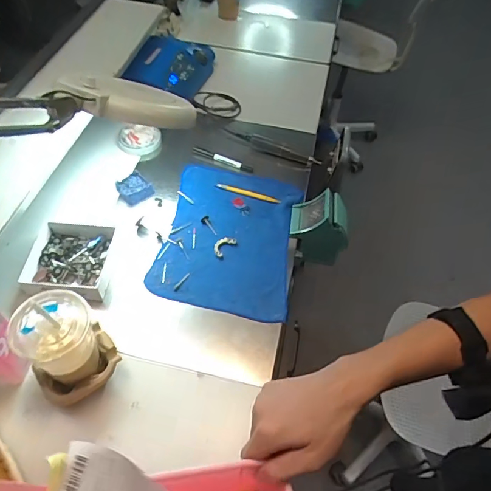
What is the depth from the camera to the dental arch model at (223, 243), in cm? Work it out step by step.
Edges: (215, 256), (234, 238)
Real size parallel to the image plane: about 4.8 cm
Apparent size = sqrt((234 - 215)^2 + (256 - 238)^2) = 26 px
Focal length: about 420 px
Depth = focal length * real size / apparent size = 420 * 4.8 / 26 = 77.5 cm
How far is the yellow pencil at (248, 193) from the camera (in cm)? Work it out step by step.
Edges: (215, 185), (280, 201)
Real size parallel to the image plane: about 13.2 cm
Apparent size = sqrt((280 - 215)^2 + (201 - 185)^2) = 67 px
Depth = focal length * real size / apparent size = 420 * 13.2 / 67 = 82.7 cm
